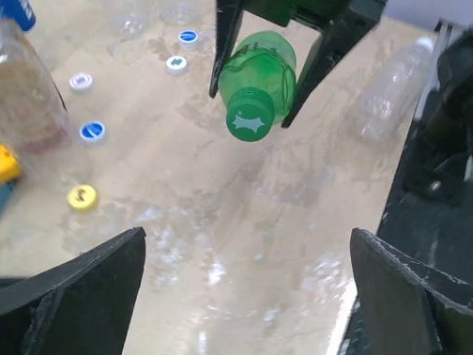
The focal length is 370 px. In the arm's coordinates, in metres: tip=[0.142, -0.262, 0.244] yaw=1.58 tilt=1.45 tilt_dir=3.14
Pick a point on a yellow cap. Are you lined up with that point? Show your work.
Yellow cap: pixel (83, 197)
Going straight down, the gripper lands at: (231, 345)
Error right in the picture ≈ -0.170 m
Error up in the picture ≈ 0.146 m
Picture right, in the arm's axes = (cos(yaw), sin(yaw)) = (cos(1.58), sin(1.58)) = (-0.009, 1.000)
Picture up, in the arm's axes = (-sin(yaw), cos(yaw)) = (-1.000, -0.009)
Move = error right * picture right + error up * picture up = -0.170 * (-0.009, 1.000) + 0.146 * (-1.000, -0.009) = (-0.144, -0.171) m
Goal = tip + move = (0.142, -0.262) + (-0.144, -0.171) = (-0.002, -0.433) m
Length of the move = sqrt((-0.144)^2 + (-0.171)^2) = 0.224 m
Lined up (within 0.02 m)? 0.224 >= 0.02, so no
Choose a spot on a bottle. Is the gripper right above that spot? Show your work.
Bottle: pixel (257, 79)
Going straight down, the gripper lands at: (231, 345)
Error right in the picture ≈ 0.006 m
Error up in the picture ≈ 0.134 m
Picture right, in the arm's axes = (cos(yaw), sin(yaw)) = (cos(1.58), sin(1.58)) = (-0.009, 1.000)
Picture up, in the arm's axes = (-sin(yaw), cos(yaw)) = (-1.000, -0.009)
Move = error right * picture right + error up * picture up = 0.006 * (-0.009, 1.000) + 0.134 * (-1.000, -0.009) = (-0.134, 0.005) m
Goal = tip + move = (0.142, -0.262) + (-0.134, 0.005) = (0.008, -0.257) m
Length of the move = sqrt((-0.134)^2 + 0.005^2) = 0.134 m
Lined up (within 0.02 m)? 0.134 >= 0.02, so no
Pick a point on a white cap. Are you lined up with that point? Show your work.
White cap: pixel (176, 66)
Going straight down, the gripper lands at: (231, 345)
Error right in the picture ≈ -0.097 m
Error up in the picture ≈ 0.370 m
Picture right, in the arm's axes = (cos(yaw), sin(yaw)) = (cos(1.58), sin(1.58)) = (-0.009, 1.000)
Picture up, in the arm's axes = (-sin(yaw), cos(yaw)) = (-1.000, -0.009)
Move = error right * picture right + error up * picture up = -0.097 * (-0.009, 1.000) + 0.370 * (-1.000, -0.009) = (-0.369, -0.100) m
Goal = tip + move = (0.142, -0.262) + (-0.369, -0.100) = (-0.227, -0.362) m
Length of the move = sqrt((-0.369)^2 + (-0.100)^2) = 0.382 m
Lined up (within 0.02 m)? 0.382 >= 0.02, so no
